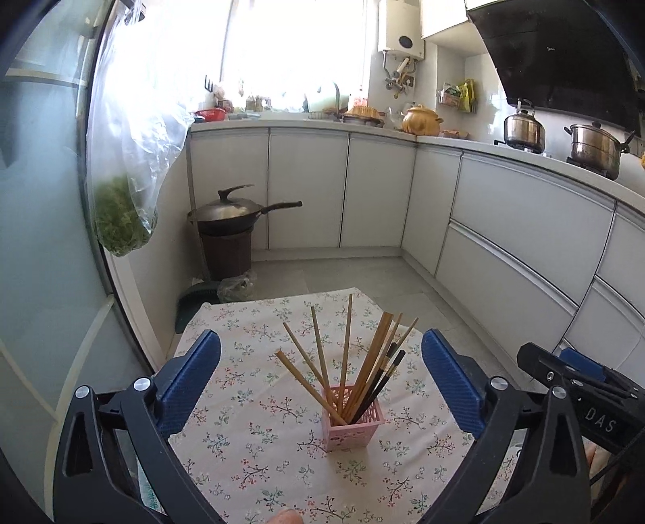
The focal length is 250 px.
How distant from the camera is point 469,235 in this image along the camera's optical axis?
92.5cm

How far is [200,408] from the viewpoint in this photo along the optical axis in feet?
1.158

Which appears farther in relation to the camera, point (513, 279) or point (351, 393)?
point (513, 279)

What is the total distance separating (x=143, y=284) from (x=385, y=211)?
49.69 inches

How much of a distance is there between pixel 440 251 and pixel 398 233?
39.0cm

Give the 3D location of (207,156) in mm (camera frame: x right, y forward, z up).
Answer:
(-565, 1046, 527)

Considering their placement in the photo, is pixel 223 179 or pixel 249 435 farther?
pixel 223 179

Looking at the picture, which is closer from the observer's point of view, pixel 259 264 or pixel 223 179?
pixel 223 179

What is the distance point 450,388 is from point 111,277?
18.82 inches

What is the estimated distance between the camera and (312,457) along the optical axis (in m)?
0.303

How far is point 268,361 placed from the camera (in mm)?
473

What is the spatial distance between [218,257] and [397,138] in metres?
1.103

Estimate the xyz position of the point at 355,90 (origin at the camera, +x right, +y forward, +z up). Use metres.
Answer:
(0.246, 1.530, 1.306)

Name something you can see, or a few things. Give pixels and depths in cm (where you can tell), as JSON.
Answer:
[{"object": "floral tablecloth", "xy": [250, 443], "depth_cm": 31.2}, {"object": "small pink perforated holder", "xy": [352, 419], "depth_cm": 31.8}, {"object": "glass panel", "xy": [36, 282]}]

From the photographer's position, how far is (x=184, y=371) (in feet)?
0.254

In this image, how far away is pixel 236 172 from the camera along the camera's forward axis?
112.0 cm

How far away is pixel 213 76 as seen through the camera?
1.199 metres

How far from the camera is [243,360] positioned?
0.469 meters
